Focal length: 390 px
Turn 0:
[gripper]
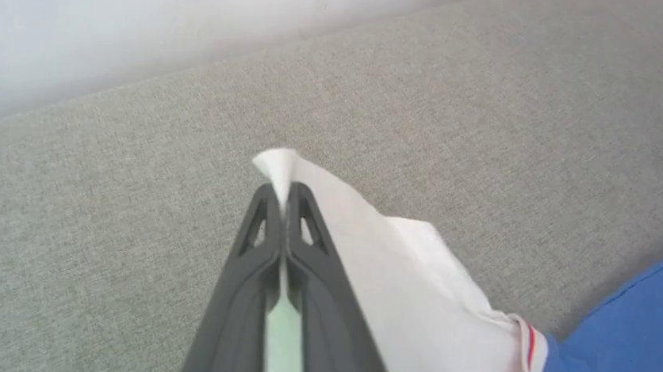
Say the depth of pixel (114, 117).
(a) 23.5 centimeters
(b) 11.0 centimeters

(a) 23.5 centimeters

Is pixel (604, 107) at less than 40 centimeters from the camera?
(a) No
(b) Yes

(b) Yes

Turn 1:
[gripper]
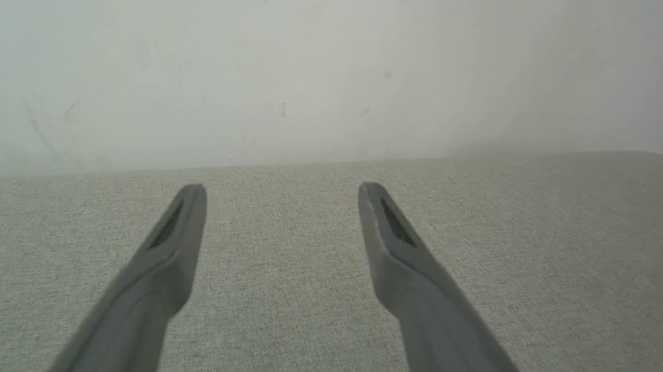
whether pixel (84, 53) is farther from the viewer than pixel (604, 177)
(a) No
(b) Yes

(a) No

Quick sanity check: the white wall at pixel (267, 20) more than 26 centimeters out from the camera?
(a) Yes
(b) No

(a) Yes

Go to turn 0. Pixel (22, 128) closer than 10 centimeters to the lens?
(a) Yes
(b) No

(b) No

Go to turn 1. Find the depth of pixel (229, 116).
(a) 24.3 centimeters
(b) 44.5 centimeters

(b) 44.5 centimeters

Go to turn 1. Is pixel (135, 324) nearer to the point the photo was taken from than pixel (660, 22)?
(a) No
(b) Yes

(b) Yes

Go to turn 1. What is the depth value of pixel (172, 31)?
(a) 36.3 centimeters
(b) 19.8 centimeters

(a) 36.3 centimeters

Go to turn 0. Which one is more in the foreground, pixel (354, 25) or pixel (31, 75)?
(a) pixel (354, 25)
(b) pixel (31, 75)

(b) pixel (31, 75)

